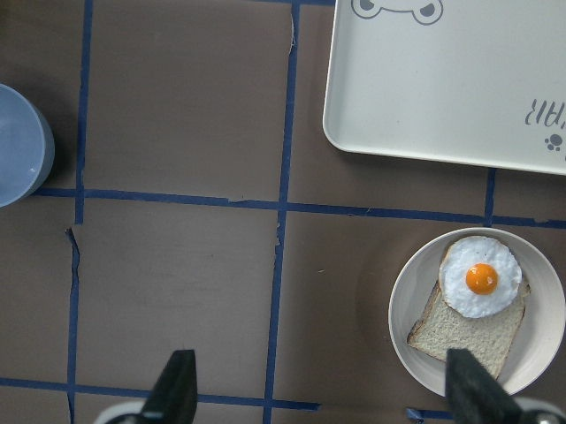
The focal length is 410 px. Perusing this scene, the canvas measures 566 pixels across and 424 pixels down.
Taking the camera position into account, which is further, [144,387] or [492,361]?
[144,387]

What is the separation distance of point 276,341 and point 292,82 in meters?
0.306

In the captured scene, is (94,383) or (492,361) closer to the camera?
(492,361)

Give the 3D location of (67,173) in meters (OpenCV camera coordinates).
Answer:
(-0.257, -0.048, 0.484)

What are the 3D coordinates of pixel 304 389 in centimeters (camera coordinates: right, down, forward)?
(2.3, 21.0, 49.1)

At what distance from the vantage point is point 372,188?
479mm

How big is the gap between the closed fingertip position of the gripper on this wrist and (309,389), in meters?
0.365

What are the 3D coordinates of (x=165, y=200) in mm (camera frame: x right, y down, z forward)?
(-141, -15, 484)

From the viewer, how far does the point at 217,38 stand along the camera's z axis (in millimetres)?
474

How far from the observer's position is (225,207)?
19.03 inches

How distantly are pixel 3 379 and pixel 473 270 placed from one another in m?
0.570

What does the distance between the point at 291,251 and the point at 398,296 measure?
13.2 centimetres

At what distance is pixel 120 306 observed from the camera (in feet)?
1.610

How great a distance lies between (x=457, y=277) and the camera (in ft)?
1.489

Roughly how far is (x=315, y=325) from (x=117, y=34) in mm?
413

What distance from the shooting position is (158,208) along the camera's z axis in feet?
1.590

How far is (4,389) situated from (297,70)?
522 mm

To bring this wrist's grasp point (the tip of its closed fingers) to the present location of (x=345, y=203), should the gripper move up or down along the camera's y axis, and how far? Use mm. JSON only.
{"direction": "up", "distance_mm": 69}

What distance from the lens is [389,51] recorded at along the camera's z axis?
47.1 cm

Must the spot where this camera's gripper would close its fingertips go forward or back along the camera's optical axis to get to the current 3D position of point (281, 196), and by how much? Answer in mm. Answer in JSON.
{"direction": "forward", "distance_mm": 321}

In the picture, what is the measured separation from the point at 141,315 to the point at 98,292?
59 mm

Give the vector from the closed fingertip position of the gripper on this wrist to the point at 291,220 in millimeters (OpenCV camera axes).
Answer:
(-5, -50, 323)

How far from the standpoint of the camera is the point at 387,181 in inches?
18.84

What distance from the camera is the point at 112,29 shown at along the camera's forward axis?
18.73 inches
